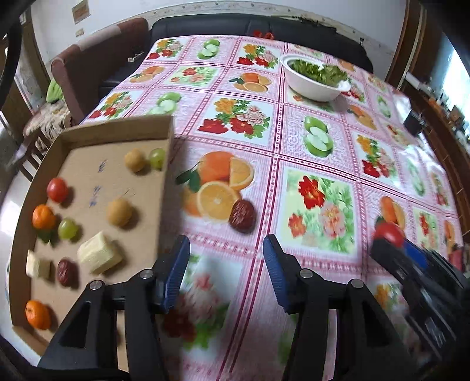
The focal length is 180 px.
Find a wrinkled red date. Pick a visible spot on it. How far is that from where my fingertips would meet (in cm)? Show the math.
Where the fingertips would meet: at (225, 239), depth ≈ 13.1 cm
Wrinkled red date: at (242, 216), depth ≈ 15.7 cm
Ahead = object depth - fingertip depth = 15.7 - 13.1 = 2.6 cm
Right of the fingertips ≈ 1.4 cm
Down from the fingertips ≈ -1.4 cm
Distance = sqrt(ahead^2 + right^2 + down^2) = sqrt(2.6^2 + 1.4^2 + (-1.4)^2) = 3.3 cm
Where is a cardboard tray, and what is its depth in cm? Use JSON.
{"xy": [87, 155], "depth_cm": 20.5}
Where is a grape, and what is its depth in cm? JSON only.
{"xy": [157, 155], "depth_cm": 18.7}
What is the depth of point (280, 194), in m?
0.188
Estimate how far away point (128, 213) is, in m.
0.152
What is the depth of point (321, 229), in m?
0.167
